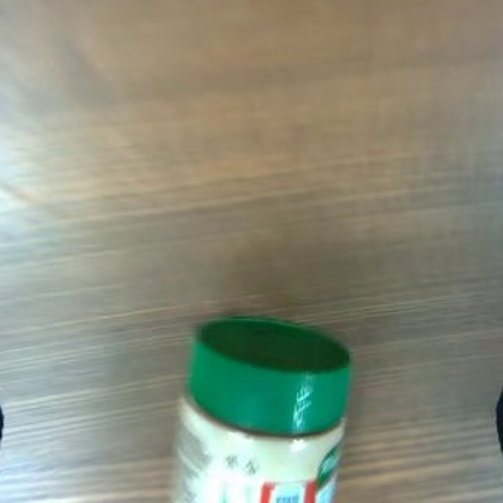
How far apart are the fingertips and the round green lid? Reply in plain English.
Close to 8 cm.

